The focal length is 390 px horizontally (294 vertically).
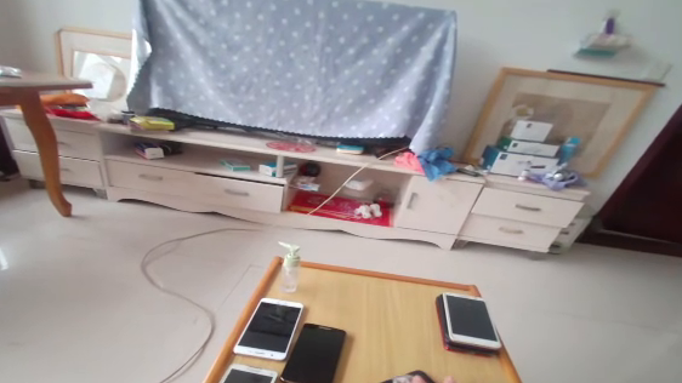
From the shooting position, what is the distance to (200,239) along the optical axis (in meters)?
1.785

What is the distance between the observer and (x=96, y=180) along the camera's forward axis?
207.0cm

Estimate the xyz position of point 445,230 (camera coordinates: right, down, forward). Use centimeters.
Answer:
(53.3, 27.5, 201.5)

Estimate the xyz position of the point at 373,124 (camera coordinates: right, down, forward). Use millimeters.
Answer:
(140, -399, 1901)

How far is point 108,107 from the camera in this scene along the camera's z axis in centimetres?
204.4

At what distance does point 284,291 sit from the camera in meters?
0.674

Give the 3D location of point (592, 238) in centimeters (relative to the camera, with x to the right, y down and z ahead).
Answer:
(152.0, 39.1, 240.6)

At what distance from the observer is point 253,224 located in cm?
193.1

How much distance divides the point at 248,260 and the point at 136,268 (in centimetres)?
45.7

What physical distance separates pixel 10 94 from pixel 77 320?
1069mm

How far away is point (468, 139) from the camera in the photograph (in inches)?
88.40

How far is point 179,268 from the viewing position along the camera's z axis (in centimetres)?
151.5

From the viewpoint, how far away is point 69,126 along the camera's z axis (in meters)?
1.945

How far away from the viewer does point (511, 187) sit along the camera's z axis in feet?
6.081

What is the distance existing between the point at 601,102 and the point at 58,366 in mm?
2657
